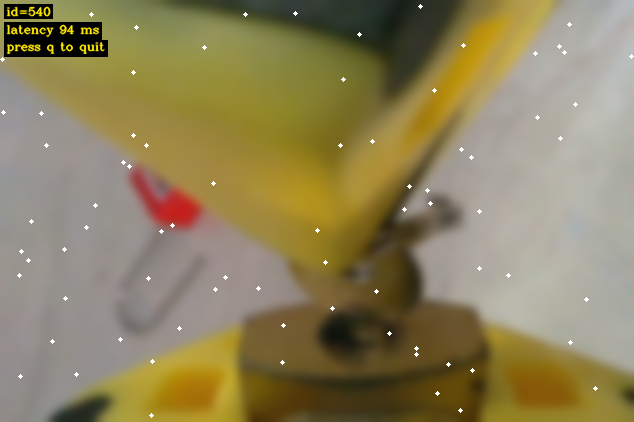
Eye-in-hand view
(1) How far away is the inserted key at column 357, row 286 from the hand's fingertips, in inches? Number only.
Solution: 1.5
